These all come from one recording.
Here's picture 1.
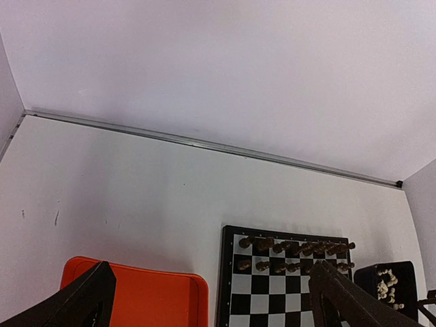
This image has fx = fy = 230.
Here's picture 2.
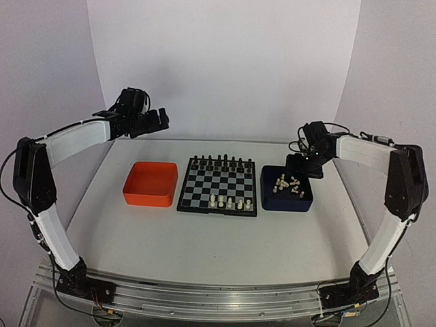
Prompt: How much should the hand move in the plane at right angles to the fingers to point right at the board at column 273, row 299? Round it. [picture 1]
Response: right 10 cm, then down 25 cm

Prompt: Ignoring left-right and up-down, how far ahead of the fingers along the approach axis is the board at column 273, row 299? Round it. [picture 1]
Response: around 13 cm

